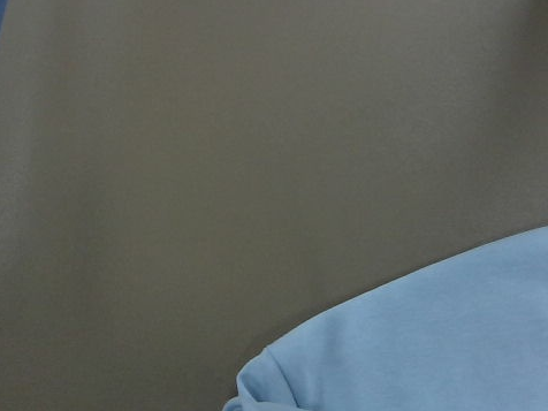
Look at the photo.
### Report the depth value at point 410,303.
Maybe 267 mm.

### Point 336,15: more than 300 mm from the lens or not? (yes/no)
yes

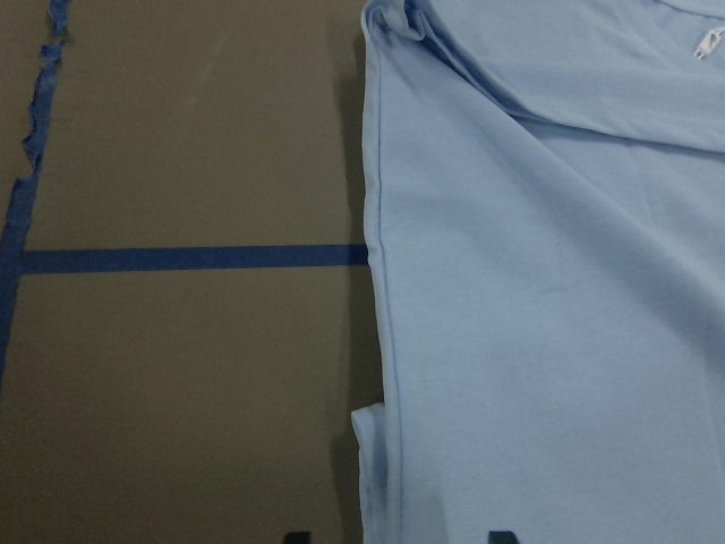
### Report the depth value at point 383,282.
Maybe 220 mm.

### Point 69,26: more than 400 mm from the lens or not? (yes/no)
no

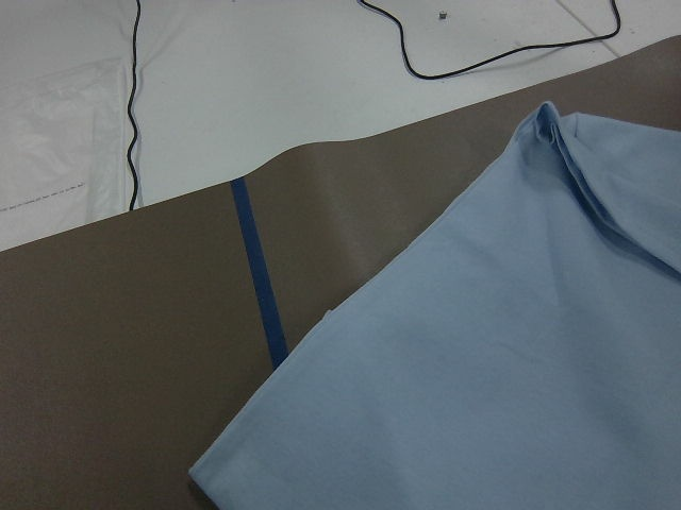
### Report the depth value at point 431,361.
Maybe 258 mm.

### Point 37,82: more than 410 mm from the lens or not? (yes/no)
yes

